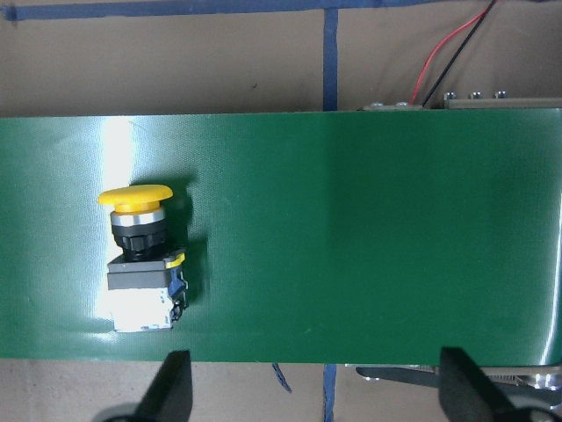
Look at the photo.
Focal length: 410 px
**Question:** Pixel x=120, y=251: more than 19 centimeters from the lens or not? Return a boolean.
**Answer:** true

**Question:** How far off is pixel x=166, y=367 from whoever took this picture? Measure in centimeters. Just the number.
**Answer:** 13.2

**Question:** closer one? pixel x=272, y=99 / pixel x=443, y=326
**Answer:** pixel x=443, y=326

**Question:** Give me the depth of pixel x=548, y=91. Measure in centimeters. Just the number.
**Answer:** 28.7

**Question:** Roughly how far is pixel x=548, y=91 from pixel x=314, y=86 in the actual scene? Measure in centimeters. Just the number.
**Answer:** 16.5

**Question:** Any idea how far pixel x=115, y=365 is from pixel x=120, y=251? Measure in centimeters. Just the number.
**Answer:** 14.0

